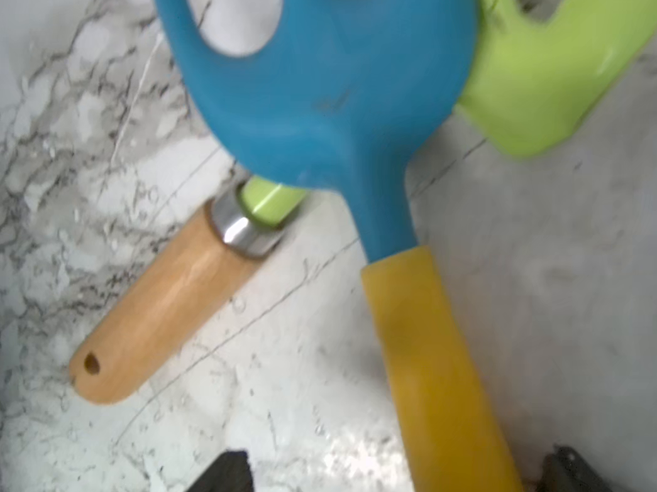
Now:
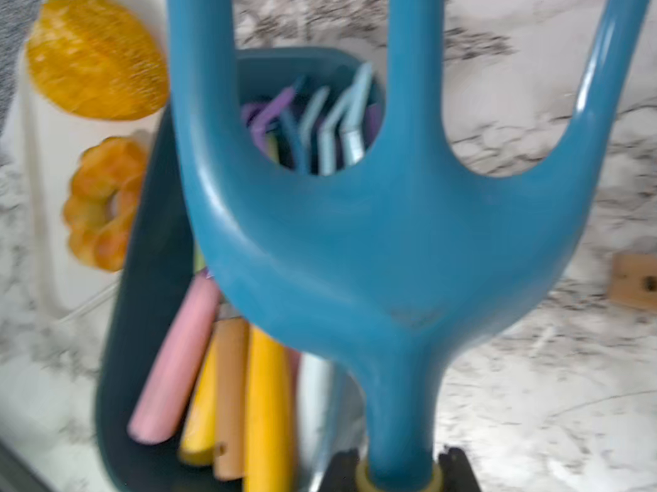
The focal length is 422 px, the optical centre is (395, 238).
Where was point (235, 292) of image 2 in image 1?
moved
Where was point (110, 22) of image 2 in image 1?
out of view
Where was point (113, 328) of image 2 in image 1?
out of view
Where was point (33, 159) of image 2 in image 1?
out of view
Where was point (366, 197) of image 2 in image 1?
moved
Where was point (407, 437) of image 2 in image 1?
moved
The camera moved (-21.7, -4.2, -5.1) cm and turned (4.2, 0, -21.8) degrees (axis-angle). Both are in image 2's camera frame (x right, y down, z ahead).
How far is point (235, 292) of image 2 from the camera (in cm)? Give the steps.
Same point in image 1: it moved, so can't triangulate
Depth ≈ 7.3 cm
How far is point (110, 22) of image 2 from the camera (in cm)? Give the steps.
Same point in image 1: out of view, so can't triangulate
Depth ≈ 34.6 cm
